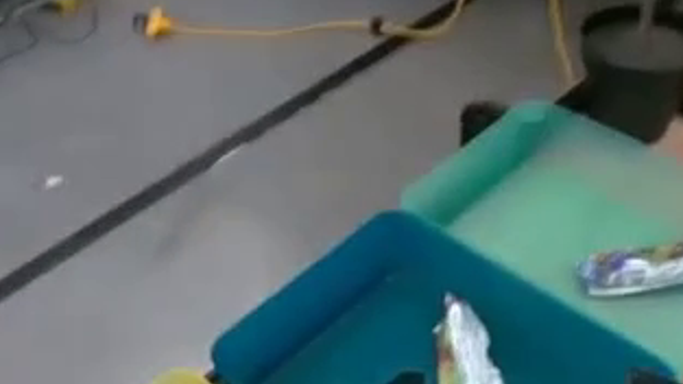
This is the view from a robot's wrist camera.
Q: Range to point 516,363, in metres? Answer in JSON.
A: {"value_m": 0.51}
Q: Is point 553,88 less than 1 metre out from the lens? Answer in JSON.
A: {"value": false}
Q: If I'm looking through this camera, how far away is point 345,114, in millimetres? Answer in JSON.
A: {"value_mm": 2303}
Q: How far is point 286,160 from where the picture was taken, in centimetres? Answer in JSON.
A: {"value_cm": 216}
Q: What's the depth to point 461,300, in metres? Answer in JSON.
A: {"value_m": 0.54}
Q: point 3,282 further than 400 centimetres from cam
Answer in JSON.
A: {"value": false}
